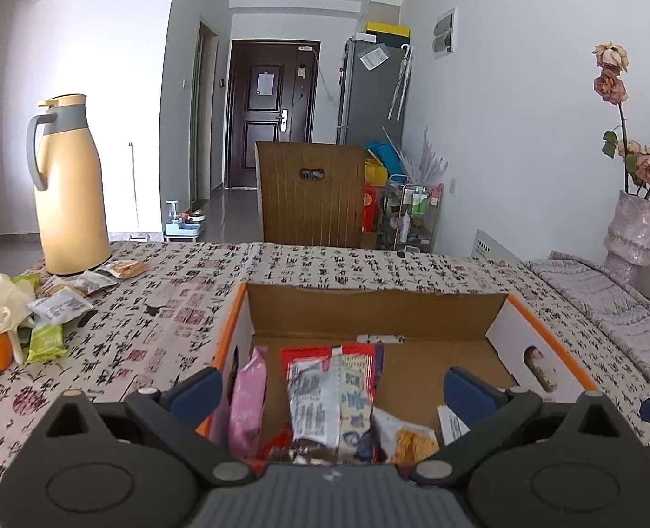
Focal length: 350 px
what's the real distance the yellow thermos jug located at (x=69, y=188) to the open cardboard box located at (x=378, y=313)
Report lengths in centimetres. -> 51 cm
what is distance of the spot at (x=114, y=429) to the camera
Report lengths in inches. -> It's about 3 in away.
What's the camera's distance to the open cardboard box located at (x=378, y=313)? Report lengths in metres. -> Its depth is about 0.39 m.
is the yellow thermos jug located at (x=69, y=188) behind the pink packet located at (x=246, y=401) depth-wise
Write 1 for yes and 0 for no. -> 1
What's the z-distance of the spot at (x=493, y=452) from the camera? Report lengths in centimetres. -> I'd say 6 cm.
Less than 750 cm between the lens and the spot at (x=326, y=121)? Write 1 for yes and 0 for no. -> 1
